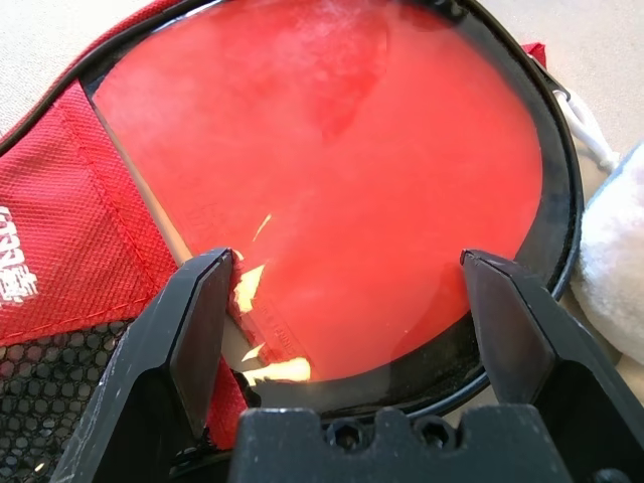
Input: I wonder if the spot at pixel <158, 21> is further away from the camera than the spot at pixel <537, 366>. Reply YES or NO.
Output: YES
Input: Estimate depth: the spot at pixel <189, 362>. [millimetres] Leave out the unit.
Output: 84
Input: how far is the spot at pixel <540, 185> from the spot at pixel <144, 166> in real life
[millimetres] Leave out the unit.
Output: 140
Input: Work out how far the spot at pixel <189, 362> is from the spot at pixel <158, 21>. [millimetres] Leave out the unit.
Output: 132
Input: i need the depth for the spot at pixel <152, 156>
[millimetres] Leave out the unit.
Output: 135
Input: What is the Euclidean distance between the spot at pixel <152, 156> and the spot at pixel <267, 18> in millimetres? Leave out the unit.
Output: 73
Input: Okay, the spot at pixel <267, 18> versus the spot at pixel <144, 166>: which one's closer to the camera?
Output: spot at pixel <144, 166>
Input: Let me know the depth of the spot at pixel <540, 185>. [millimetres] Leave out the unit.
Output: 142
